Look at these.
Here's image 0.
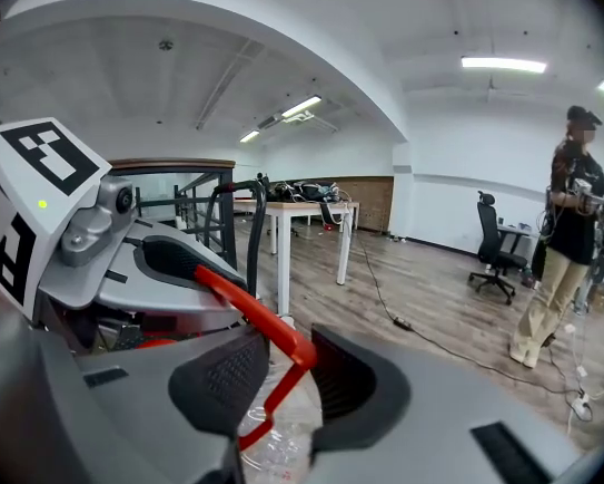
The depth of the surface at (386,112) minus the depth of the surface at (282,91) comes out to -1.16 m.
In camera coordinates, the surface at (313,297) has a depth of 1.35 m.
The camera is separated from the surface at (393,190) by 3.50 m.
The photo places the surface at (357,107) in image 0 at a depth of 3.52 m.
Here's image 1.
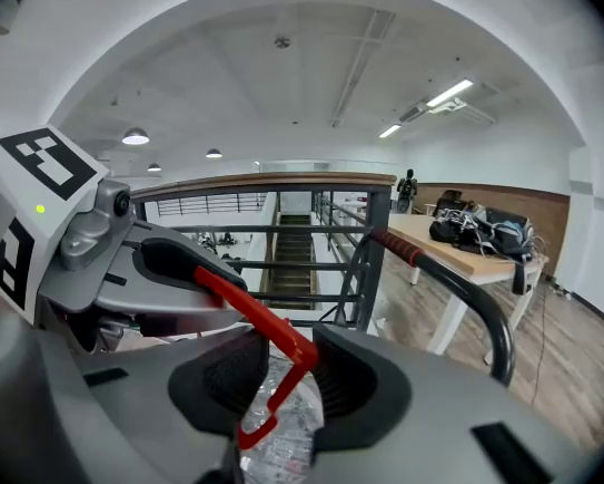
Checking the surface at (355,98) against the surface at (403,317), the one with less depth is the surface at (403,317).
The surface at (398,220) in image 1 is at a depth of 1.14 m.
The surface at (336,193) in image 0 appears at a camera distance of 1.23 m.
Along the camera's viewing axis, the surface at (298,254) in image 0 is 2.37 m out.
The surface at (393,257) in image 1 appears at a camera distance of 2.49 m.
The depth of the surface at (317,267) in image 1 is 0.77 m.
